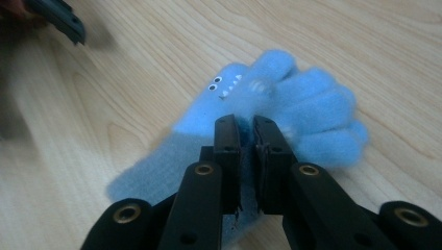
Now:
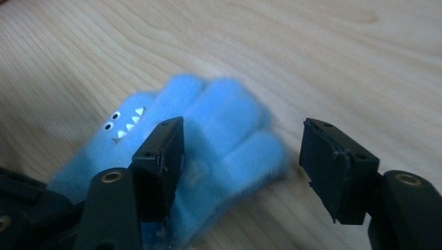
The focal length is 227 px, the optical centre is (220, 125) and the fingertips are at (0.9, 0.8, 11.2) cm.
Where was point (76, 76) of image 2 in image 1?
[164, 50]
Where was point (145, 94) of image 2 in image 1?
[239, 66]
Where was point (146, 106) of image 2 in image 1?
[243, 74]
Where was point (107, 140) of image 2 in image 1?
[215, 97]
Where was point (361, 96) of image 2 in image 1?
[428, 87]
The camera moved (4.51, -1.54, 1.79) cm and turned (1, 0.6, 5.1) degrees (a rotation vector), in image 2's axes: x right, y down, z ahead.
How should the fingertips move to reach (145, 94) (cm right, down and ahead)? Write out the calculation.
In image 1: (239, 66)
Lens distortion: small
Without the rotation = (239, 66) rotated by (-1, -0.6, -5.1) degrees = (231, 69)
Shift in x = 231 - 145 = 86 px
Pixels from centre = 231 - 220 = 11 px
Depth = (focal length * move right - pixels from centre * move ahead) / shift = (227 * 4.51 - 11 * 1.79) / 86 = (1023.77 - 19.69) / 86 = 1004.08 / 86 = 11.7 cm
Right of the camera = (x - centre x) * depth / focal length = (145 - 220) * 11.7 / 227 = -3.9 cm
Down from the camera = (y - centre y) * depth / focal length = (94 - 125) * 11.7 / 227 = -1.6 cm
Offset = (right, down, depth) - fingertips = (-3.9, -1.6, 11.7) - (0.9, 0.8, 11.2) = (-4.8, -2.4, 0.5) cm
Between the fingers? no
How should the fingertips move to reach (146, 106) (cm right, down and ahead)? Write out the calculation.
In image 1: (243, 74)
Lens distortion: small
Without the rotation = (243, 74) rotated by (-1, -0.6, -5.1) degrees = (236, 76)
Shift in x = 236 - 146 = 90 px
Pixels from centre = 236 - 220 = 16 px
Depth = (focal length * move right - pixels from centre * move ahead) / shift = (227 * 4.51 - 16 * 1.79) / 90 = (1023.77 - 28.64) / 90 = 995.13 / 90 = 11.1 cm
Right of the camera = (x - centre x) * depth / focal length = (146 - 220) * 11.1 / 227 = -3.6 cm
Down from the camera = (y - centre y) * depth / focal length = (106 - 125) * 11.1 / 227 = -0.9 cm
Offset = (right, down, depth) - fingertips = (-3.6, -0.9, 11.1) - (0.9, 0.8, 11.2) = (-4.5, -1.7, -0.1) cm
Between the fingers? maybe
